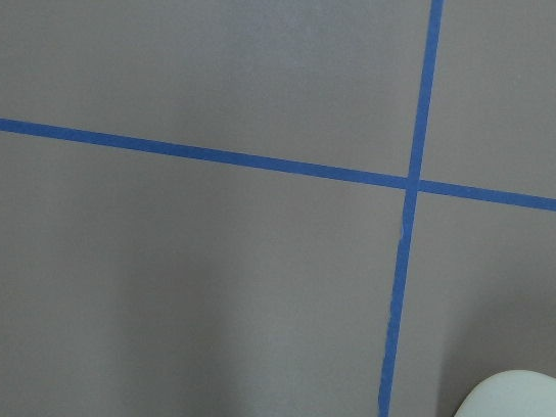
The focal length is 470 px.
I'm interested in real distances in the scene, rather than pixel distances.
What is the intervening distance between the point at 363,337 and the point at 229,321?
4.33 inches

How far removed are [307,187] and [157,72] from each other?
0.512 feet

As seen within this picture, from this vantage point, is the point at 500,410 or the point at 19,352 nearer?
the point at 500,410

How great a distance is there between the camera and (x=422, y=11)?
395 mm

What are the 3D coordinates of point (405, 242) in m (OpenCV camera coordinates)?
(0.105, 0.028, 0.392)

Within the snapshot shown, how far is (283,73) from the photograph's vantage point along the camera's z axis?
39.0 centimetres

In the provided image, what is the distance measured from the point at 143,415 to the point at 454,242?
289mm

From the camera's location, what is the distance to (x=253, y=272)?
38.8 cm

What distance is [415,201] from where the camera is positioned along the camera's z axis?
0.393m

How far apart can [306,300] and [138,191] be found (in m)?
0.164

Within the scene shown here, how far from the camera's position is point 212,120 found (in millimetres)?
388

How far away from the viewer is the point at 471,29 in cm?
39.6

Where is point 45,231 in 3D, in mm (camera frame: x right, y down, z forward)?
(-189, 19, 382)

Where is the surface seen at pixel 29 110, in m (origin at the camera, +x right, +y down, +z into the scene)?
(-0.204, -0.080, 0.383)

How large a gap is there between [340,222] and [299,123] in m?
0.089

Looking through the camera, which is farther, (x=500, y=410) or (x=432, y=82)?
(x=432, y=82)

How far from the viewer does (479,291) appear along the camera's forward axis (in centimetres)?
39.4

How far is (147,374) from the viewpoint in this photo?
38.4 cm

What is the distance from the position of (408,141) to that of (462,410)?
21.9 centimetres

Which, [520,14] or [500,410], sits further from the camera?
[520,14]

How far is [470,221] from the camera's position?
1.294 ft
